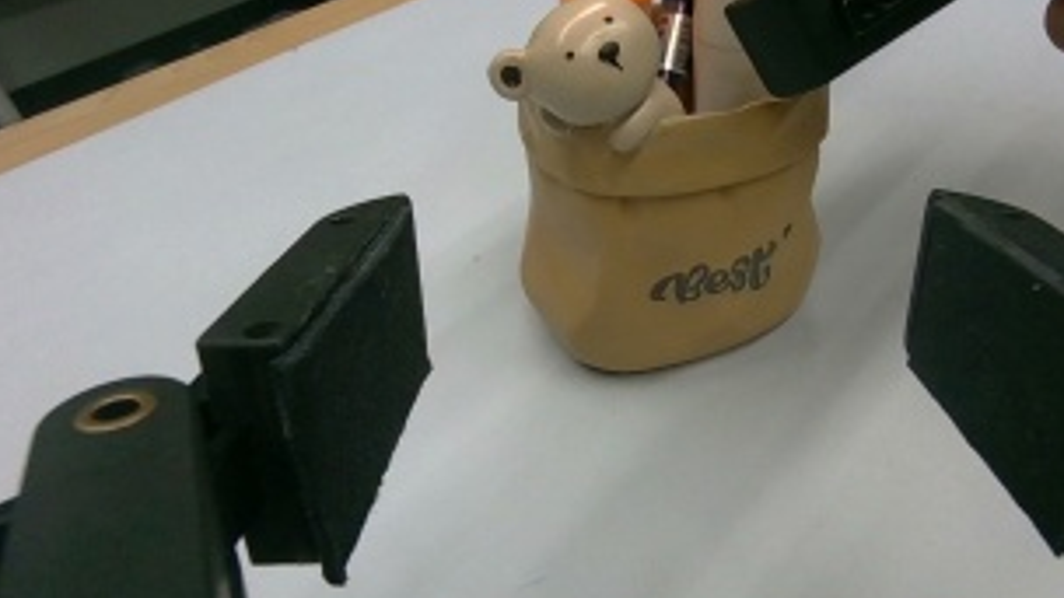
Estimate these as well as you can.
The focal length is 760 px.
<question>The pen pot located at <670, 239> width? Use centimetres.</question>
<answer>7.9 cm.</answer>
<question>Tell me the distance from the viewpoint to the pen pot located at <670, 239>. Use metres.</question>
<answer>0.181 m.</answer>
